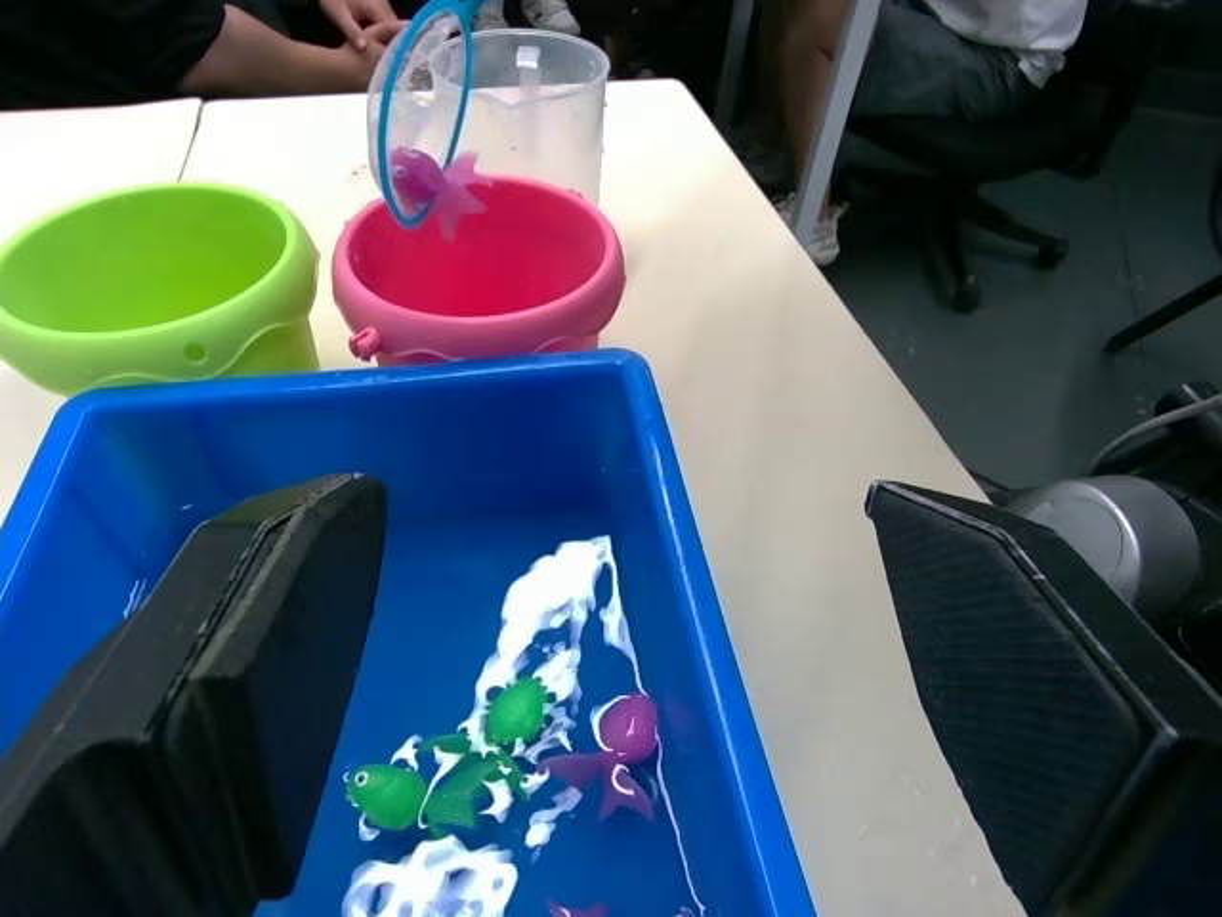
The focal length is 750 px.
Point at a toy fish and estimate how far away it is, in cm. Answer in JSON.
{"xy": [422, 182], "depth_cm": 28.2}
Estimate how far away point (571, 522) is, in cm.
27.4
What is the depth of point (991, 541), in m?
0.07
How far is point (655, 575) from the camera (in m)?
0.20
